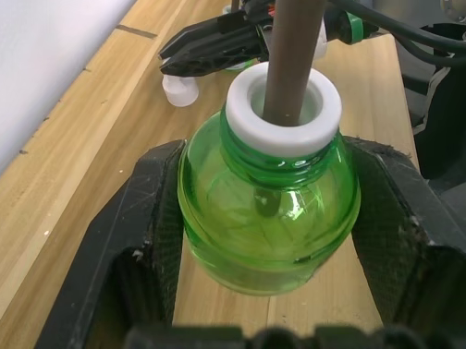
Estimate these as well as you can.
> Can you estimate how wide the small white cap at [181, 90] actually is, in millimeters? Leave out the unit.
27
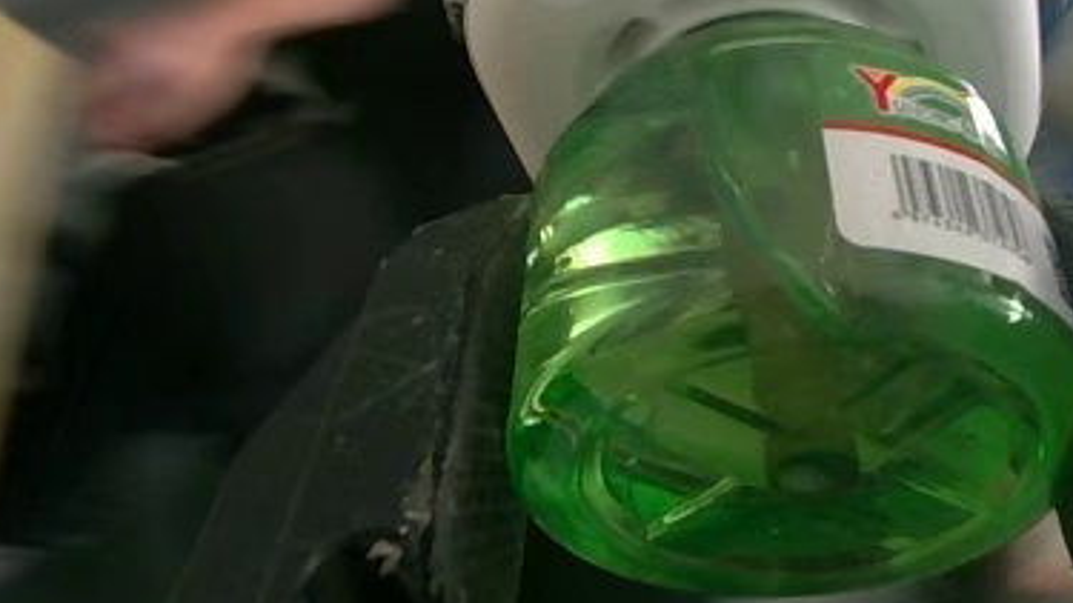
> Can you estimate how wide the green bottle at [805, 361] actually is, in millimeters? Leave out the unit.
35
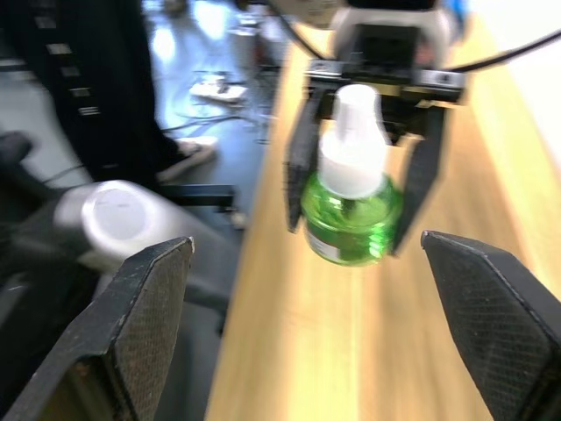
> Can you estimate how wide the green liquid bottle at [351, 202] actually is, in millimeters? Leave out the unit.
33
